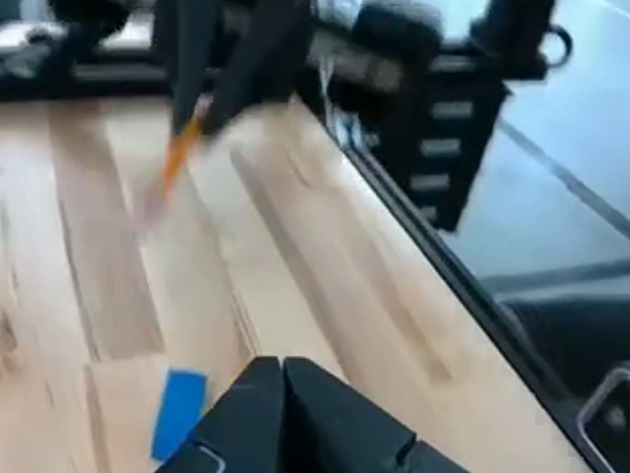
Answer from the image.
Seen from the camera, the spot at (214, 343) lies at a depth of 350 millimeters.
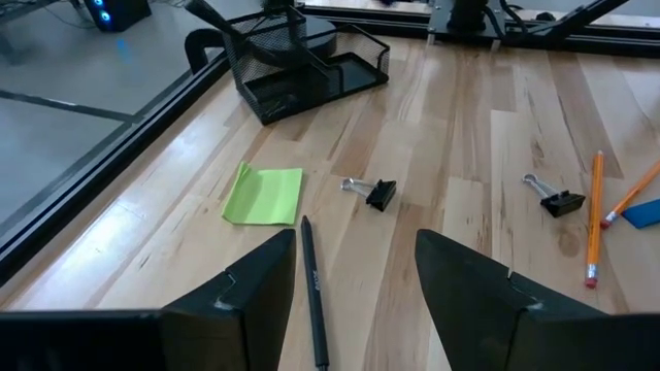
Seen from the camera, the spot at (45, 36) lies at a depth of 3025 millimeters.
